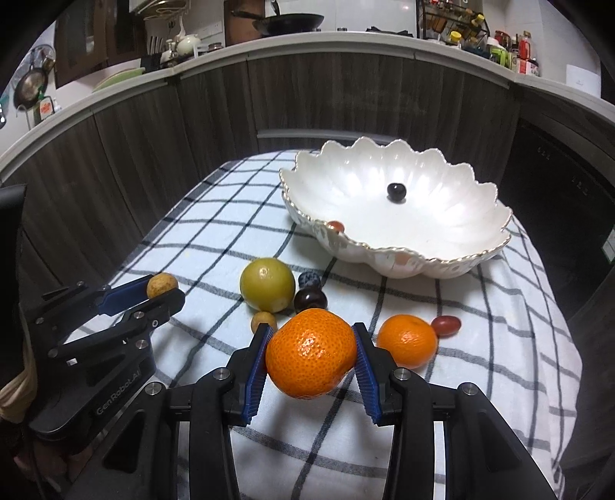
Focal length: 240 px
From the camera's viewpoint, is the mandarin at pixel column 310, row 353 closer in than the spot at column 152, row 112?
yes

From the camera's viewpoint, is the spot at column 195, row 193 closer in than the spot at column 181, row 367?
no

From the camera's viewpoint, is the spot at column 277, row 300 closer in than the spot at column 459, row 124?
yes

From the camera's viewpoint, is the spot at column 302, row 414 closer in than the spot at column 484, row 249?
yes

